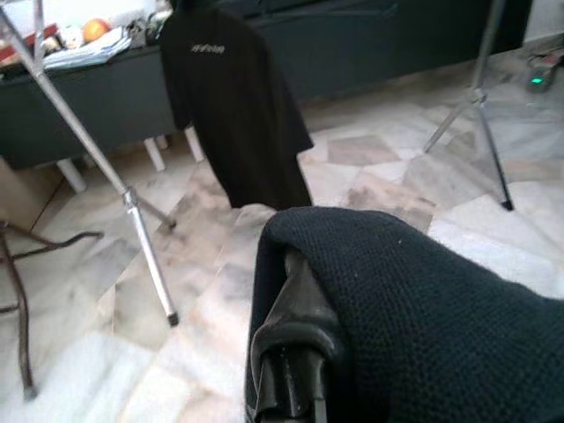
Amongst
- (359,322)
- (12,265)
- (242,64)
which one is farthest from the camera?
(12,265)

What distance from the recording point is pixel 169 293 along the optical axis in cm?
109.7

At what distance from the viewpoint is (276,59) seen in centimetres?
66.0

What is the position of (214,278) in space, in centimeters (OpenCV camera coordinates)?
(-21.3, 22.3, 111.3)

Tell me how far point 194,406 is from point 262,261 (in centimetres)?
87.1

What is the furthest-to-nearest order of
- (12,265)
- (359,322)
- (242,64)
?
(12,265), (242,64), (359,322)

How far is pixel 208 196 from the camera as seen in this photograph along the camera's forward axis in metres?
1.48

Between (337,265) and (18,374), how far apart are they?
1.24 m

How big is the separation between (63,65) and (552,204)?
5.674 ft

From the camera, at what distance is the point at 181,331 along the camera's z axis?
98.2 centimetres

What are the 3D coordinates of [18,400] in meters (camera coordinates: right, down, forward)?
(-0.673, 0.492, 0.907)

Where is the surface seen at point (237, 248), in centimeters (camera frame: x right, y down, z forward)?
(-15.2, 13.9, 120.2)

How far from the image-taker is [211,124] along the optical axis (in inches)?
36.74

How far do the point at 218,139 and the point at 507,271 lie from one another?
0.85 m

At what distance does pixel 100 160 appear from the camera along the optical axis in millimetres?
888

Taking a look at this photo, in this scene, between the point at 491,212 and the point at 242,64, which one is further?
the point at 491,212

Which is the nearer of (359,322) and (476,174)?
(359,322)

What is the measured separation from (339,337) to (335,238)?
2.3 centimetres

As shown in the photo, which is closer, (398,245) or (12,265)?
(398,245)

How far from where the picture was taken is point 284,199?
0.96m

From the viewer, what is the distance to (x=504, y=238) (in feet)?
3.40

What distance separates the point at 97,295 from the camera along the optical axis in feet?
3.77

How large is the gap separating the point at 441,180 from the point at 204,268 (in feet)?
2.95
